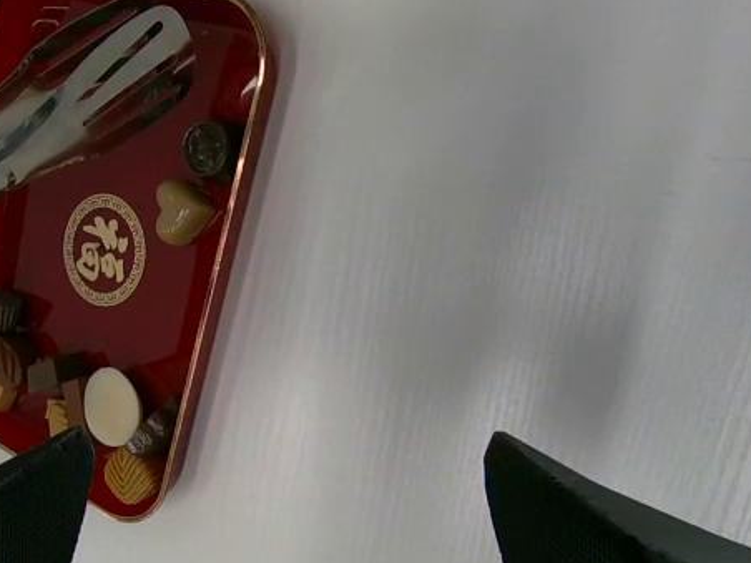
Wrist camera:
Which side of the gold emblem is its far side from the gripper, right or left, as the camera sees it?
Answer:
Left.
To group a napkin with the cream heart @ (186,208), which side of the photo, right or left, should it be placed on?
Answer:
Left.
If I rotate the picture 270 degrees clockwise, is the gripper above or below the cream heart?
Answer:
Above.
